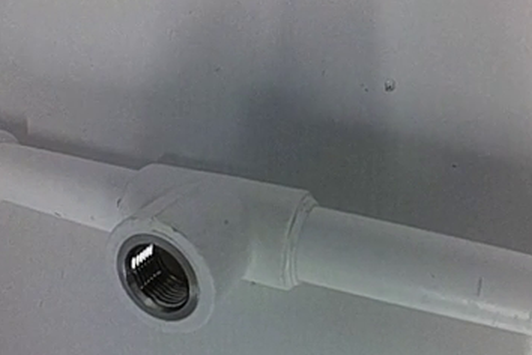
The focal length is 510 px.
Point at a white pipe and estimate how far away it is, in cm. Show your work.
Location: (444, 276)
Edges: (420, 309), (437, 235)
Apparent size = √((437 − 420)² + (309 − 235)²) = 76 px
Physical size ≈ 2.3 cm
Depth = focal length × physical size ÷ apparent size = 510 × 2.3 ÷ 76 = 15.4 cm
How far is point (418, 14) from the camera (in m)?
0.18
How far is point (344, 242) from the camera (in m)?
0.16
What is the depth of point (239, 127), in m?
0.19
